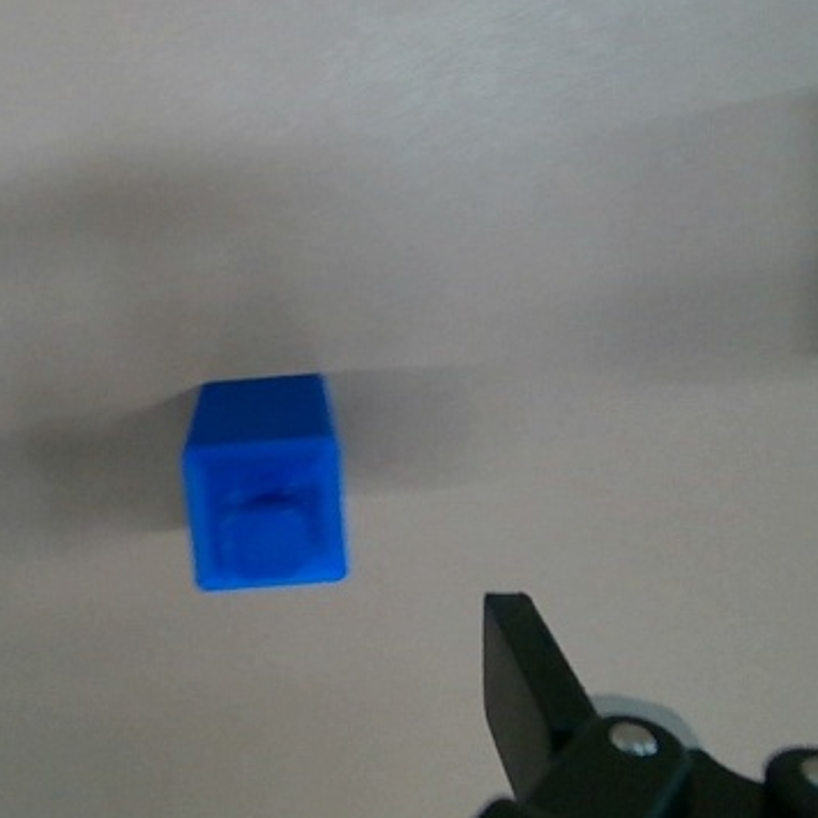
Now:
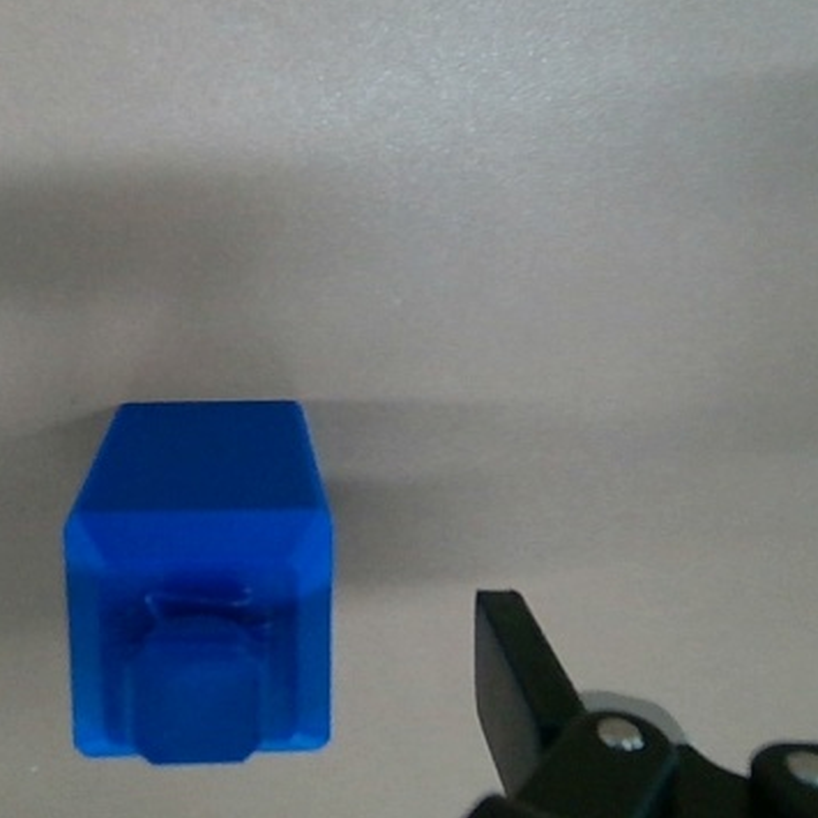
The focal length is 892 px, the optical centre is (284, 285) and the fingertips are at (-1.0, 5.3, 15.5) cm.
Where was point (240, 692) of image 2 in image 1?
[290, 537]
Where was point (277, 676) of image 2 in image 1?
[310, 528]
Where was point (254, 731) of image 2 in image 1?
[298, 560]
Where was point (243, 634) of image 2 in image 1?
[289, 506]
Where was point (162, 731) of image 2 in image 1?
[247, 562]
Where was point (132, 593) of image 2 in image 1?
[224, 491]
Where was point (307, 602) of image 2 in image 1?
[326, 488]
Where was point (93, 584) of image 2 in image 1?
[202, 488]
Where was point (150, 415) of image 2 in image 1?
[224, 389]
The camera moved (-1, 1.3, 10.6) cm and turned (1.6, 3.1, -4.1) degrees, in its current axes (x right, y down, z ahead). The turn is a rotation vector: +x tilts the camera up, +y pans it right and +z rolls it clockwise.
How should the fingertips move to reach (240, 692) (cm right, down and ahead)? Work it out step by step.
In image 1: (290, 537)
Lens distortion: small
Without the rotation = (290, 537) rotated by (-1.6, -3.1, 4.1) degrees = (222, 563)
Parallax in y = 563 - 692 = -129 px
Pixels from centre = 563 - 285 = 278 px
Depth = (focal length * move down - pixels from centre * move ahead) / parallax = (892 * 1.3 - 278 * 10.6) / (-129) = (1159.6 - 2946.8) / (-129) = -1787.2 / (-129) = 13.9 cm
Right of the camera = (x - centre x) * depth / focal length = (240 - 284) * 13.9 / 892 = -0.7 cm
Down from the camera = (y - centre y) * depth / focal length = (692 - 285) * 13.9 / 892 = 6.3 cm
Offset = (right, down, depth) - fingertips = (-0.7, 6.3, 13.9) - (-1.0, 5.3, 15.5) = (0.3, 1.0, -1.6) cm
Between the fingers? yes
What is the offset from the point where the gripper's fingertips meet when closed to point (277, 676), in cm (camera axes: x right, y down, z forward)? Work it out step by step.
In image 1: (310, 528)
Lens distortion: small
Without the rotation = (310, 528) rotated by (-1.6, -3.1, 4.1) degrees = (243, 555)
Parallax in y = 555 - 676 = -121 px
Pixels from centre = 555 - 285 = 270 px
Depth = (focal length * move down - pixels from centre * move ahead) / parallax = (892 * 1.3 - 270 * 10.6) / (-121) = (1159.6 - 2862) / (-121) = -1702.4 / (-121) = 14.1 cm
Right of the camera = (x - centre x) * depth / focal length = (277 - 284) * 14.1 / 892 = -0.1 cm
Down from the camera = (y - centre y) * depth / focal length = (676 - 285) * 14.1 / 892 = 6.2 cm
Offset = (right, down, depth) - fingertips = (-0.1, 6.2, 14.1) - (-1.0, 5.3, 15.5) = (0.9, 0.9, -1.4) cm
Between the fingers? yes
